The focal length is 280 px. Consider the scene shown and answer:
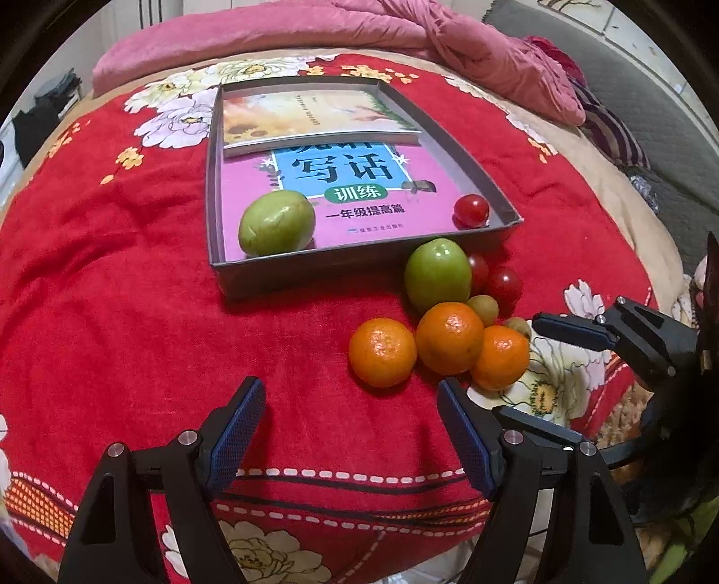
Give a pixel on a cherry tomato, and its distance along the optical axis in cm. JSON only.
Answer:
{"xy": [471, 211], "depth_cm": 19.5}

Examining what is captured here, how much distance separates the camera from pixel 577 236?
248mm

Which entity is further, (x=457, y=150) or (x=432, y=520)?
(x=457, y=150)

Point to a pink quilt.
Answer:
(404, 32)

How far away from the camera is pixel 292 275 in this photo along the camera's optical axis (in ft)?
0.499

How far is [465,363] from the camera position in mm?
143

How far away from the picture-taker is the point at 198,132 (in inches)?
8.76

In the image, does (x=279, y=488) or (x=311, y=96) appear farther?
(x=311, y=96)

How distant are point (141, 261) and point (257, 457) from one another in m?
0.157

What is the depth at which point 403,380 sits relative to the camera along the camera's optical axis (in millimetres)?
147

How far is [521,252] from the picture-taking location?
215 millimetres

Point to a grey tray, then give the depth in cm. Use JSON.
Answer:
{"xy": [359, 265], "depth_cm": 16.5}

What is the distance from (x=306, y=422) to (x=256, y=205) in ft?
0.392

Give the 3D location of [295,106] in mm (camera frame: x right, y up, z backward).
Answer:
(-68, 232, -254)

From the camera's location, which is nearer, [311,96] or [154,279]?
[154,279]

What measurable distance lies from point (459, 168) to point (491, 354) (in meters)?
0.191

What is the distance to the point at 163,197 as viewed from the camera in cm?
17.6

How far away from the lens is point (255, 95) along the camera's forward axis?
0.850ft

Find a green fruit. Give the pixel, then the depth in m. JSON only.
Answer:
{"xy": [276, 222], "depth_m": 0.136}

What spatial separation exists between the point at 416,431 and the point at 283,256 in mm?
119

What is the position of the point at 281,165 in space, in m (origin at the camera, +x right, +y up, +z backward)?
(-0.062, 0.122, -0.210)
